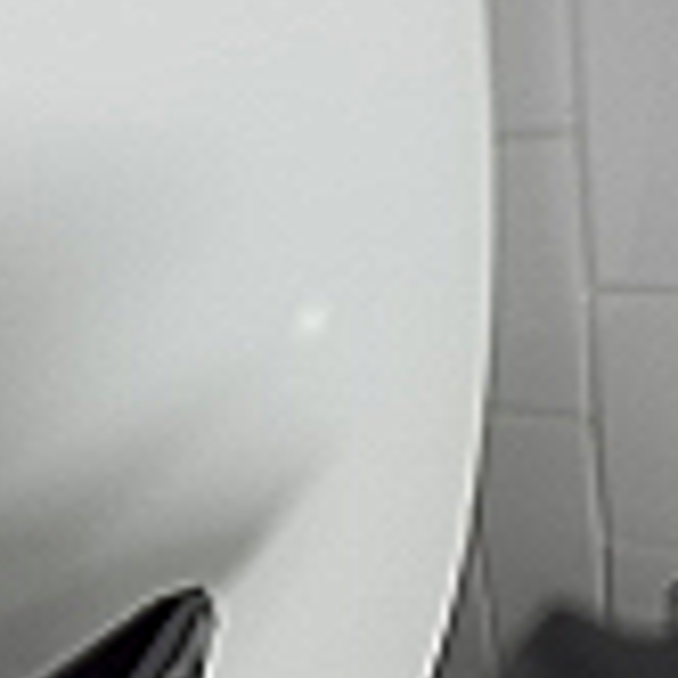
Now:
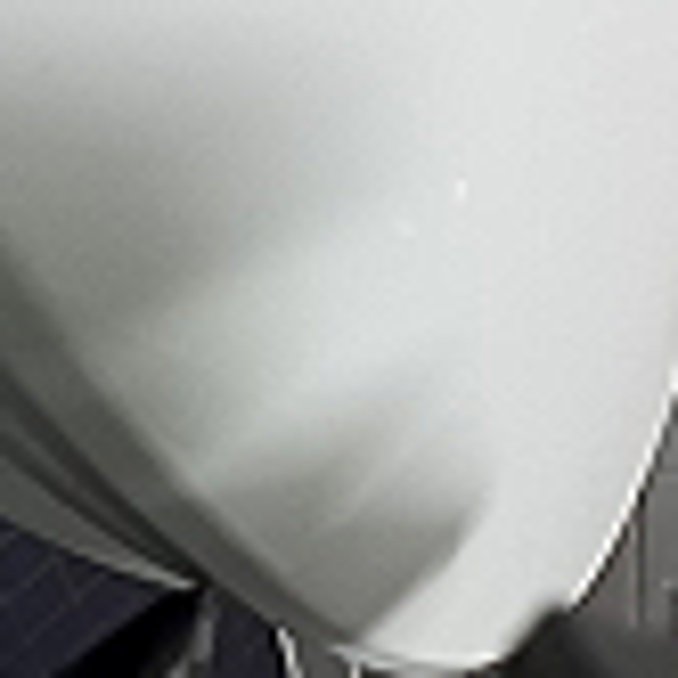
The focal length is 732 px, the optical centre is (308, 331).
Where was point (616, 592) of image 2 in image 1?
out of view
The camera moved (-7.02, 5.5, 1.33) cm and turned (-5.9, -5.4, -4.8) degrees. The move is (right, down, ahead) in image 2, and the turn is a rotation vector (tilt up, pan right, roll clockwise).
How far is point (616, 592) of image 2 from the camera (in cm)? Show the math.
In image 1: out of view, so can't triangulate
Depth: about 56.3 cm
